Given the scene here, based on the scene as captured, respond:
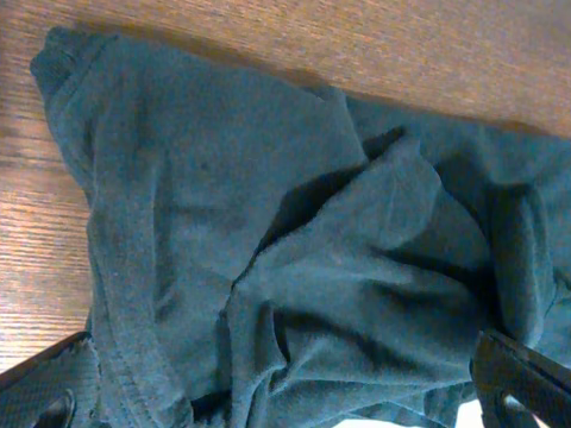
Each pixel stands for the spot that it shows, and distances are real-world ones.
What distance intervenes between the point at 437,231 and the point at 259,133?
11.1cm

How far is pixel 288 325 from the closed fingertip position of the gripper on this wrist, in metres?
0.09

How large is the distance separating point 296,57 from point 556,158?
0.18 metres

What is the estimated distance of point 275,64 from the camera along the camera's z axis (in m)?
0.18

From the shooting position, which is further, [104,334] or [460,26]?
[460,26]

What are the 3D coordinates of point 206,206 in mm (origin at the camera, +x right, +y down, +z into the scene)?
(-35, -3, 170)

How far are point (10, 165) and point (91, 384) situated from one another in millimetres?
105

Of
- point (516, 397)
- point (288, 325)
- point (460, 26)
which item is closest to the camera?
point (516, 397)

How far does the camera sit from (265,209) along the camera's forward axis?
7.07 inches

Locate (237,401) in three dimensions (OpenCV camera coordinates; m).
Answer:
(-0.022, 0.084, 0.173)

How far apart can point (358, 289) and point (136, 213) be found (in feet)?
0.37

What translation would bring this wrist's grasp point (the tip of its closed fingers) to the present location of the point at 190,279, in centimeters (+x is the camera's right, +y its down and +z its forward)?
(-4.1, -0.5, 7.4)

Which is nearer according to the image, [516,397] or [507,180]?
[516,397]

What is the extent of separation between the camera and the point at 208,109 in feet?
0.55

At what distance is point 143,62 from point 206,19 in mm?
39

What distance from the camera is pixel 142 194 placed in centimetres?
15.7

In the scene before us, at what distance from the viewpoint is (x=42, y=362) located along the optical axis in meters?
0.08

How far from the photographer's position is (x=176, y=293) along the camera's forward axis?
6.55 inches

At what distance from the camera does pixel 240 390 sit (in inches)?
6.79

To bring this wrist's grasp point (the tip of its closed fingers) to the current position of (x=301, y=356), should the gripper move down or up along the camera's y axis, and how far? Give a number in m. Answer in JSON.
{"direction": "down", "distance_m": 0.033}

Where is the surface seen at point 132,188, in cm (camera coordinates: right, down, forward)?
(-6.1, -1.0, 15.5)

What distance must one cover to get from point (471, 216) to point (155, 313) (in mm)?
177

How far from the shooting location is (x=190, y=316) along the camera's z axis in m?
0.17

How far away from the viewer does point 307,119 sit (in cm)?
18.0

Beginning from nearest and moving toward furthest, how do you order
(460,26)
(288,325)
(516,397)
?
(516,397) → (288,325) → (460,26)

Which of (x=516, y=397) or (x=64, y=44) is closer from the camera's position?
(x=516, y=397)

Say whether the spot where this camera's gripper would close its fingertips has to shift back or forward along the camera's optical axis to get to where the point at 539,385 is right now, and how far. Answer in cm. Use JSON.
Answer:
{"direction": "back", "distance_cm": 2.5}
